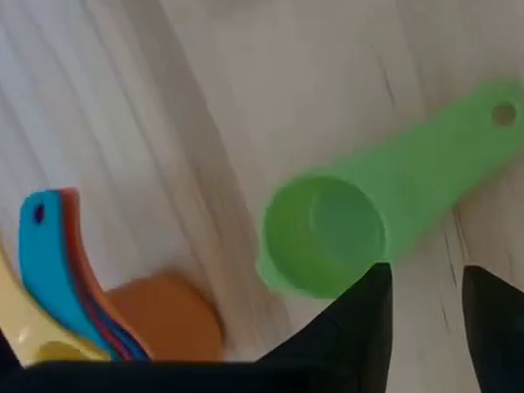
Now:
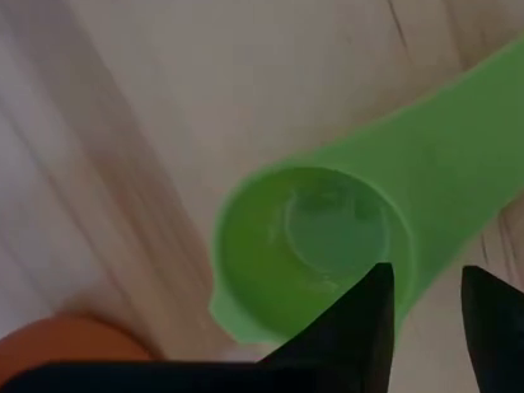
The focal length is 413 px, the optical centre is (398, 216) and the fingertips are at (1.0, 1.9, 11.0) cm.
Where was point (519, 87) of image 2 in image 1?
[458, 127]
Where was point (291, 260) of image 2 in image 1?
[311, 239]
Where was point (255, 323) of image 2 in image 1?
[283, 276]
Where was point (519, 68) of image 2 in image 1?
[458, 115]
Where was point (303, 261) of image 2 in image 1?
[319, 241]
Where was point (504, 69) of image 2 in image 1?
[448, 115]
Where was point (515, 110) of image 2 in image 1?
[455, 142]
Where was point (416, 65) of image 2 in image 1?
[397, 108]
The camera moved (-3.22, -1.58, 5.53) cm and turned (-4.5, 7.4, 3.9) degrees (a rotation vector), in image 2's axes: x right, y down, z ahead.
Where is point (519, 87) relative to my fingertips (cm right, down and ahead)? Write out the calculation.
Match in image 1: (458, 127)
Lens distortion: small
Without the rotation = (458, 127) rotated by (4.5, -7.4, -3.9) degrees = (398, 91)
Parallax in x = 398 − 519 = -121 px
Pixels from centre = 398 − 398 = 0 px
Depth = (focal length × move right − pixels from centre × move ahead) / parallax = (413 × (-3.22) − 0 × 5.53) / (-121) = (-1329.86 − 0) / (-121) = -1329.86 / (-121) = 11.0 cm
Right of the camera = (x − centre x) × depth / focal length = (519 − 398) × 11.0 / 413 = 3.2 cm
Down from the camera = (y − centre y) × depth / focal length = (87 − 216) × 11.0 / 413 = -3.4 cm
Offset = (right, down, depth) − fingertips = (3.2, -3.4, 11.0) − (1.0, 1.9, 11.0) = (2.2, -5.3, 0.0) cm
If I closed now, would that point be between the fingertips? no
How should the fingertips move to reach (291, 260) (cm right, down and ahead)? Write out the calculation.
Match in image 1: (311, 239)
Lens distortion: small
Without the rotation = (311, 239) rotated by (4.5, -7.4, -3.9) degrees = (254, 215)
Parallax in y = 215 − 260 = -45 px
Pixels from centre = 215 − 216 = -1 px
Depth = (focal length × move down − pixels from centre × move ahead) / parallax = (413 × (-1.58) − (-1) × 5.53) / (-45) = (-652.54 − (-5.53)) / (-45) = -647.01 / (-45) = 14.4 cm
Right of the camera = (x − centre x) × depth / focal length = (291 − 398) × 14.4 / 413 = -3.7 cm
Down from the camera = (y − centre y) × depth / focal length = (260 − 216) × 14.4 / 413 = 1.5 cm
Offset = (right, down, depth) − fingertips = (-3.7, 1.5, 14.4) − (1.0, 1.9, 11.0) = (-4.7, -0.4, 3.4) cm
If I closed now, would that point be between the fingertips? no
